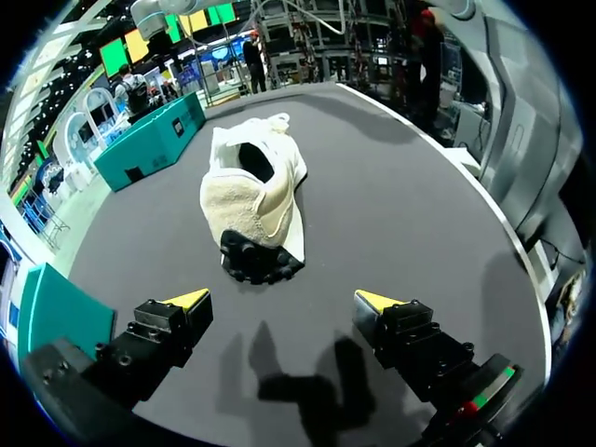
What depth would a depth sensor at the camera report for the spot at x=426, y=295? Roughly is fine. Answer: 153mm
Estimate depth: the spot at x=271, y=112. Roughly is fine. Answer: 558mm
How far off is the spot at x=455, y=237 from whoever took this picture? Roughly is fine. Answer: 184mm
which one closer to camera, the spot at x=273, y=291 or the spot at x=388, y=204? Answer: The spot at x=273, y=291
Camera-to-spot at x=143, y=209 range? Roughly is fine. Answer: 345mm
